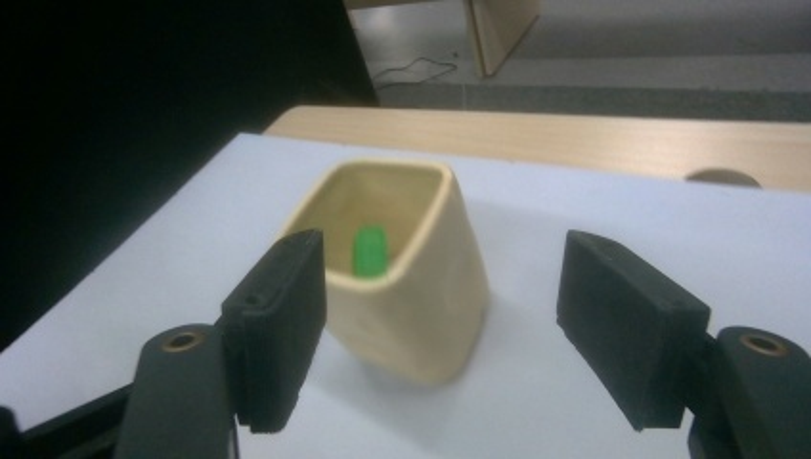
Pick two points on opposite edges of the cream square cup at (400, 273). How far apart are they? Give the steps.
Actual size ≈ 13.8 cm
Edge pixels: (348, 161), (449, 377)
Size in the image = √((449 − 348)² + (377 − 161)²) = 238 px
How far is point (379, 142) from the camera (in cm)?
49.1
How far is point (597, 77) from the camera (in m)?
1.563
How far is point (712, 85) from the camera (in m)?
1.356
